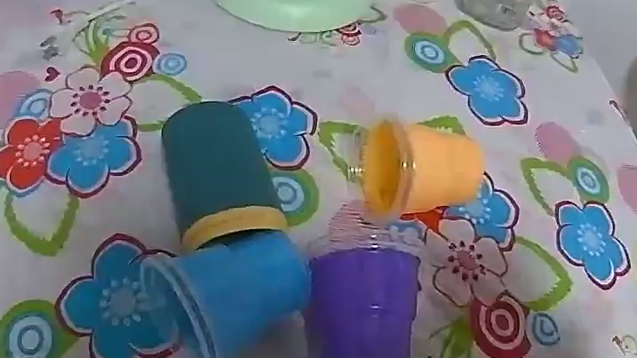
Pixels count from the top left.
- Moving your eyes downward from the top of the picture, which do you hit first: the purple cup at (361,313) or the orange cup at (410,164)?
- the orange cup
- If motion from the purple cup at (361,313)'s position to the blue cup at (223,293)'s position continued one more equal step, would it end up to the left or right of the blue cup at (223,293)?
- left
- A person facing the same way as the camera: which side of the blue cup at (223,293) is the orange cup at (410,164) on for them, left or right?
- right
